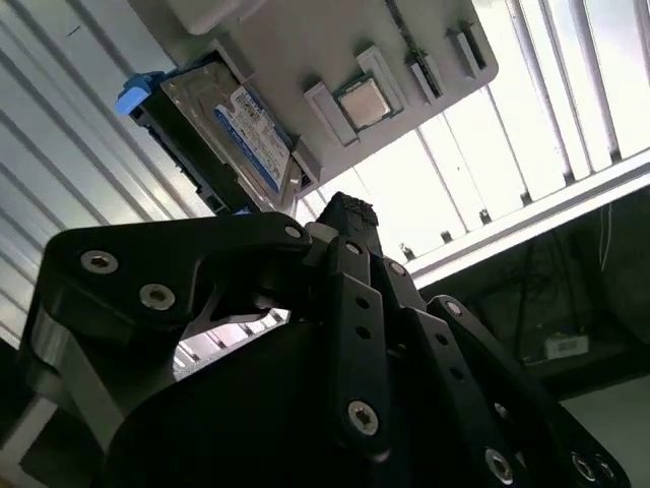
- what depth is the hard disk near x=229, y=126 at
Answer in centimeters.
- 22.6cm
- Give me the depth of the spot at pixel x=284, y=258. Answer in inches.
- 4.3in
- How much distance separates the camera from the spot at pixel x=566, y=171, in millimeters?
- 360mm
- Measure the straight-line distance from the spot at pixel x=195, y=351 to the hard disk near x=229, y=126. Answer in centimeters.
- 33.1cm
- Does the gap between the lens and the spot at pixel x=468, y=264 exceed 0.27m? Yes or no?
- Yes
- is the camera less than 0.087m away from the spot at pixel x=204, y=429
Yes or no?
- Yes
